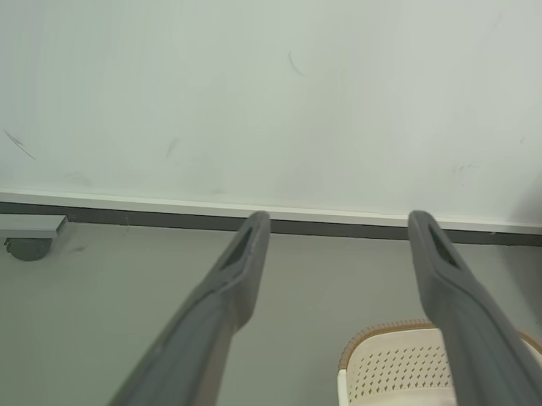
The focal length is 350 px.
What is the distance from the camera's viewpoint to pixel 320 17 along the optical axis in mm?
501

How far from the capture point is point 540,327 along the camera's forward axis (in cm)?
58.4

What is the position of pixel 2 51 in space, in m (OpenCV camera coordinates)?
(-0.395, -0.226, 0.562)

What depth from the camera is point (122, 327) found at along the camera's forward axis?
1.908ft

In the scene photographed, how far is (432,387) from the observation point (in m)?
0.490

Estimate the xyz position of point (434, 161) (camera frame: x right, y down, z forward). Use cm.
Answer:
(31.6, -7.9, 63.8)

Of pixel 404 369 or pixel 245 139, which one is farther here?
pixel 245 139

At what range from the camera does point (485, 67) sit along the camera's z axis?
0.522 m

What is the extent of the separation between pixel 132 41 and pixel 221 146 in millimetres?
208

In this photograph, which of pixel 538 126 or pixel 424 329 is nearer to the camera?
pixel 424 329

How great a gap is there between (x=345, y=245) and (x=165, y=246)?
1.172 ft

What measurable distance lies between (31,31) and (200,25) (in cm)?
24.3

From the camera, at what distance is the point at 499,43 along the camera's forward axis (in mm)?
497

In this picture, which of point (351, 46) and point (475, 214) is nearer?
point (351, 46)

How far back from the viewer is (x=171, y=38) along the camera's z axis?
53.7 cm

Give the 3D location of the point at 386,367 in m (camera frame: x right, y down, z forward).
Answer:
(0.156, 0.224, 0.462)

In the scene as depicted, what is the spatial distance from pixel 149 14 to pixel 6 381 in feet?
1.751

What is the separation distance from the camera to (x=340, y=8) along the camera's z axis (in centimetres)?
49.1

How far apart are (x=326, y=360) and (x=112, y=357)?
0.309 metres

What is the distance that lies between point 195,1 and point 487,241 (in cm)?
76.5

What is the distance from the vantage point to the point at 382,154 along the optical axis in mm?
634
